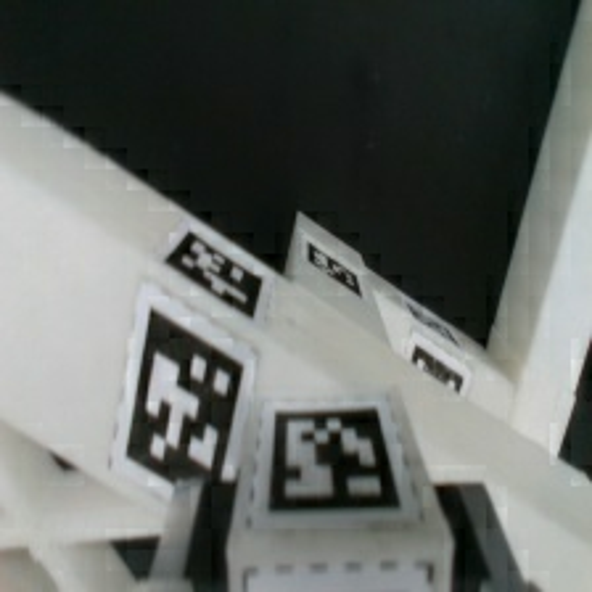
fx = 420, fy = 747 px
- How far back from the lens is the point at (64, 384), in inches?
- 3.6 inches
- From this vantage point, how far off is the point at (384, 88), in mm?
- 173 millimeters
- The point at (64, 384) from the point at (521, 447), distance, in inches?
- 4.4 inches
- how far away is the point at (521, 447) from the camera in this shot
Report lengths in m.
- 0.111 meters
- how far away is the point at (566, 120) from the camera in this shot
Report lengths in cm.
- 15.7 centimeters
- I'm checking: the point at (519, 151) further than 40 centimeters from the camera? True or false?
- false
